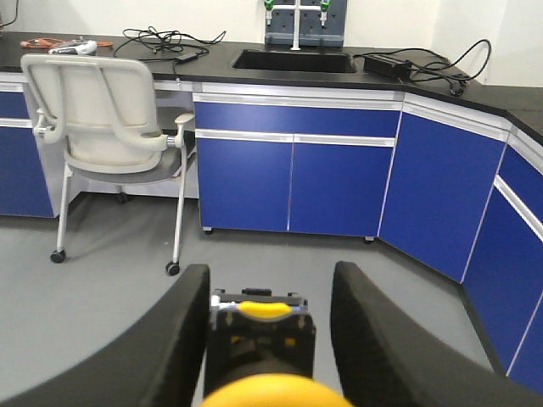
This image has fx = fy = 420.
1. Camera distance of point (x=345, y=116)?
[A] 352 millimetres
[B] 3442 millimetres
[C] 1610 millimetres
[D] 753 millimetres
C
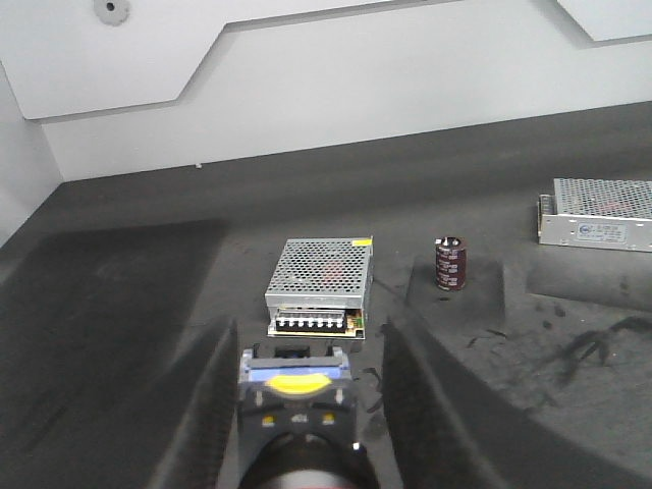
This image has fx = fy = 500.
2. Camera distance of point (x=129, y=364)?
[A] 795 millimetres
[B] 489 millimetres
B
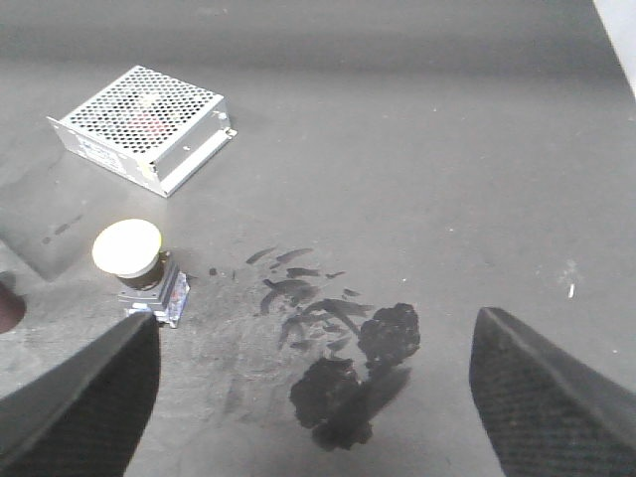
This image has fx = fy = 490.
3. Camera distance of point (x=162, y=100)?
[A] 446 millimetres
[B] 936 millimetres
A
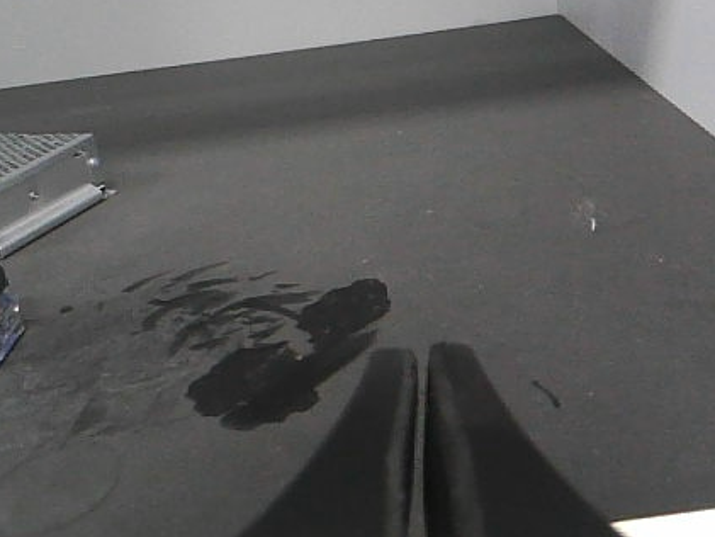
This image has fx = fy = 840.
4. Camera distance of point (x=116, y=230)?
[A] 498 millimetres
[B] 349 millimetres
A
